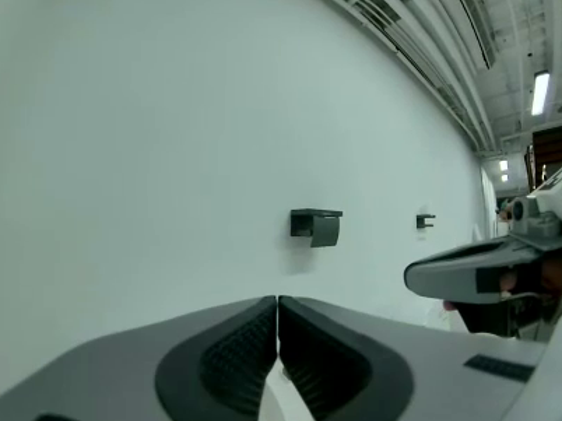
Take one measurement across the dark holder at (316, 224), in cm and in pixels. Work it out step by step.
Real size ≈ 17.4 cm
Opposite edges: (291, 227), (339, 227)
Apparent size = 339 - 291 = 48 px
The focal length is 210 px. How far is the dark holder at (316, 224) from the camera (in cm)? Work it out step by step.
Depth = focal length * real size / apparent size = 210 * 17.4 / 48 = 76.1 cm
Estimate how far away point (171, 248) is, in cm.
54.5
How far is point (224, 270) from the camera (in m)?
0.618
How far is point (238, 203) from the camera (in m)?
0.668
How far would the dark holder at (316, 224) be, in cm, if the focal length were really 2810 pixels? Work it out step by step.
Depth = focal length * real size / apparent size = 2810 * 17.4 / 48 = 1018.6 cm
